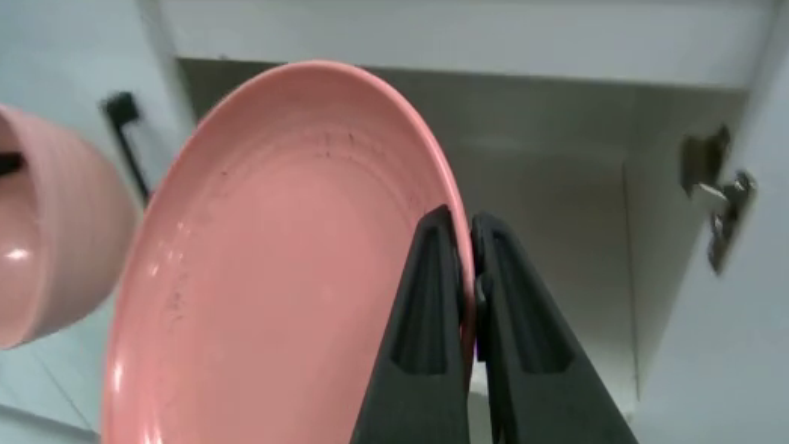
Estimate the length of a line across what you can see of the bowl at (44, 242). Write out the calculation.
Real span ≈ 13.9 cm
Edges: (44, 120), (44, 336)
Apparent span = 336 − 120 = 216 px
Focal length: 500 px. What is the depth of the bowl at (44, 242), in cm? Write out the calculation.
Distance from the camera = focal length × real span ÷ apparent span = 500 × 13.9 ÷ 216 = 32.2 cm
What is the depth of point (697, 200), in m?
0.29
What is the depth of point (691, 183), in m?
0.31
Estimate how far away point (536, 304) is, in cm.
9.4
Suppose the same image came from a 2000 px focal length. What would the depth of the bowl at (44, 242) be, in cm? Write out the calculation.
Distance from the camera = focal length × real span ÷ apparent span = 2000 × 13.9 ÷ 216 = 128.7 cm
